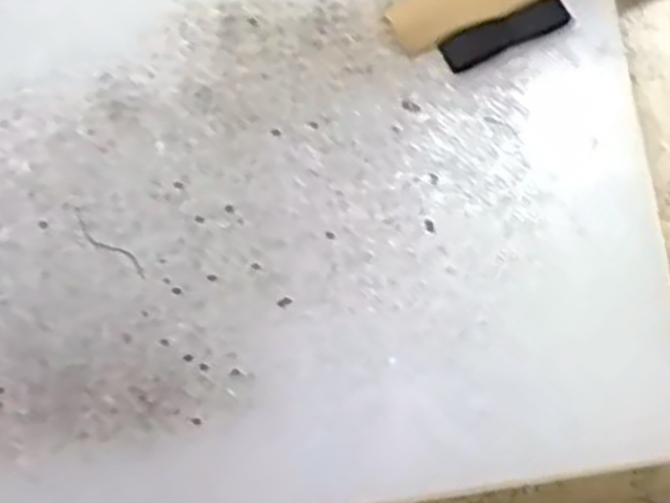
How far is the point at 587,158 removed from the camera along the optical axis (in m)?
0.355

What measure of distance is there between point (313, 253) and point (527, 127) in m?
0.102

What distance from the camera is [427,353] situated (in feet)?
1.122

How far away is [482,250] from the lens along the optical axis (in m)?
0.353

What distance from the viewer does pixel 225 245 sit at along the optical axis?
38.1 cm

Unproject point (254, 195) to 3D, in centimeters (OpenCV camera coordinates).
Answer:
(-3.0, -2.2, 38.7)

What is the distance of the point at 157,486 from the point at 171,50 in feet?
0.620

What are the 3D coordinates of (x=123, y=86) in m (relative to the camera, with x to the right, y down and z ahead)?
(-0.086, -0.069, 0.423)

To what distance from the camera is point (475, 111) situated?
0.376 meters

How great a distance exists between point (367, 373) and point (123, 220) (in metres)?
0.125

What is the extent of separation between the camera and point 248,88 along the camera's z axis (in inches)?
16.07

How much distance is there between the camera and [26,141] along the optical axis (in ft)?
1.392

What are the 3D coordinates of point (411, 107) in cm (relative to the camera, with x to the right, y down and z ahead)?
(3.4, -6.1, 38.6)

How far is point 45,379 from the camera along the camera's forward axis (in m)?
0.377

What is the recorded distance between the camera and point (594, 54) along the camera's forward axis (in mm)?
377

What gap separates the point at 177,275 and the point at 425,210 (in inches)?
4.03

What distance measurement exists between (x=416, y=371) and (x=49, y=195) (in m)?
0.173

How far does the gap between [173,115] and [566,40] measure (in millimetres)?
170
